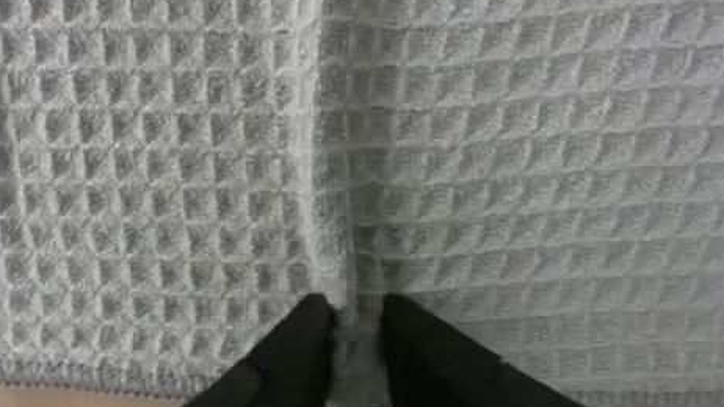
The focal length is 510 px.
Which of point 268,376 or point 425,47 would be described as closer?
point 268,376

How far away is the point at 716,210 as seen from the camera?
0.114m

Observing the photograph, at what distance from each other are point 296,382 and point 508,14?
0.266 feet

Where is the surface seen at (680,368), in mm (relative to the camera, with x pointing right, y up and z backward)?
(70, -37, -116)

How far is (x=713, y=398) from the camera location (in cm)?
11.7

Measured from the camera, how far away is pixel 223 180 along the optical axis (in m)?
0.105

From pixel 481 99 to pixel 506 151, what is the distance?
0.012 metres

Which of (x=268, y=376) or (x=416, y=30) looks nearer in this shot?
(x=268, y=376)

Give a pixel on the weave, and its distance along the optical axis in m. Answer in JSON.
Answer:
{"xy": [121, 157], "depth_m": 0.103}

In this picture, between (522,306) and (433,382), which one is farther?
(522,306)

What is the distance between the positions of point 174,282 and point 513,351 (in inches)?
3.00

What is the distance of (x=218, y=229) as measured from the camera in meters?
0.107

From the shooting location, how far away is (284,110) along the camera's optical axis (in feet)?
0.341

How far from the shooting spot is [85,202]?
0.341 ft

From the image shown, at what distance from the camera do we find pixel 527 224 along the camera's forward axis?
0.111 m

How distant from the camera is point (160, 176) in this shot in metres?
0.104

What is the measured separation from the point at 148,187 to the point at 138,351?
37 millimetres

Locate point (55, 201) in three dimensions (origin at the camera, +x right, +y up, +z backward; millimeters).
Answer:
(-66, 1, -103)
